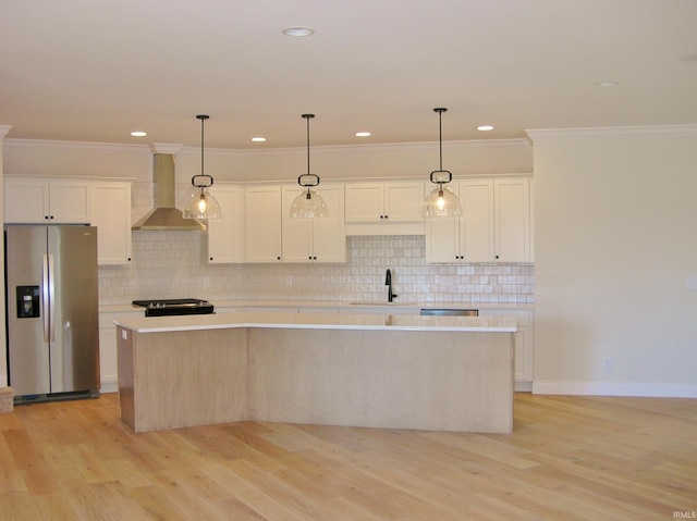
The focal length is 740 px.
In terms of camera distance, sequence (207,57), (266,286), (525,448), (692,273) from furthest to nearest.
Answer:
(266,286)
(692,273)
(525,448)
(207,57)

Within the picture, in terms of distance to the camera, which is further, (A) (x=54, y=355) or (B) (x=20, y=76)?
(A) (x=54, y=355)

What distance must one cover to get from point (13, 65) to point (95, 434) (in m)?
2.90

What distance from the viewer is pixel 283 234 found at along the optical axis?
329 inches

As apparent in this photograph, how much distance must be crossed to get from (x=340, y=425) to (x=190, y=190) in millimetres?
3589

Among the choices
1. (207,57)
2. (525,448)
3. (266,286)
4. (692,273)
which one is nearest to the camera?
(207,57)

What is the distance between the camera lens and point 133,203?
820cm

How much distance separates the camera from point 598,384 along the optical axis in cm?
730

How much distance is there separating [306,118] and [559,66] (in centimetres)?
246

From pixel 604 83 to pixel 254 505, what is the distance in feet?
12.2

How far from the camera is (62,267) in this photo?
7.35 metres

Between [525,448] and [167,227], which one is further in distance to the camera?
[167,227]

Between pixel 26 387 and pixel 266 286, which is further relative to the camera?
pixel 266 286

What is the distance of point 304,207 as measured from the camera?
621cm

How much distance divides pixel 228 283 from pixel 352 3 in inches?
219

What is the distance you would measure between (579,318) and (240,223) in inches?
150

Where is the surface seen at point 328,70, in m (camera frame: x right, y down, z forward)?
(-0.13, -1.26, 4.90)

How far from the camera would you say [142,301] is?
800 cm

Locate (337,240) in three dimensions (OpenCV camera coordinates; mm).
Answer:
(-127, -217, 8234)

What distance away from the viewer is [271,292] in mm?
8727

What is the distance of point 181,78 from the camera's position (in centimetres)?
512

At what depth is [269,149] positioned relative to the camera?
8.62 metres

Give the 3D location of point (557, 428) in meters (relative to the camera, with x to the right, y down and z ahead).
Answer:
(1.69, 1.36, 6.02)
